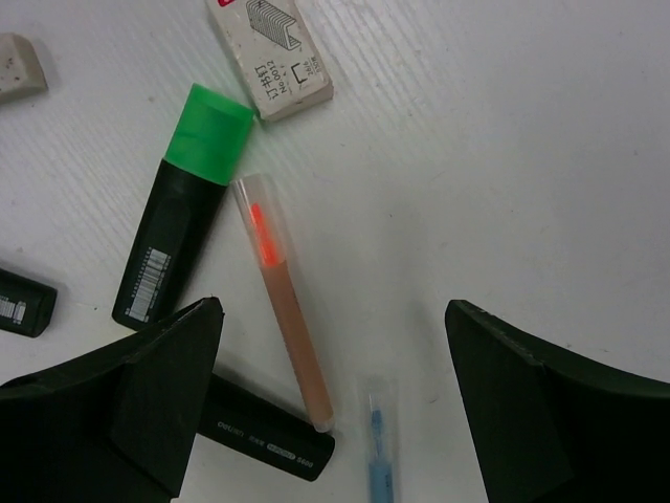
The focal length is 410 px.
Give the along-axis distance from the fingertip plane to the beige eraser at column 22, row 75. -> 6.9 cm.
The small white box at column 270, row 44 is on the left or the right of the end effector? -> Left.
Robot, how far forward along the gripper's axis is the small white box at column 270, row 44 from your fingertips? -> 7.3 cm.
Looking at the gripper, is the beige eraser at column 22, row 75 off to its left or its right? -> Left.
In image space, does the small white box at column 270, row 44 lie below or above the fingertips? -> Above.
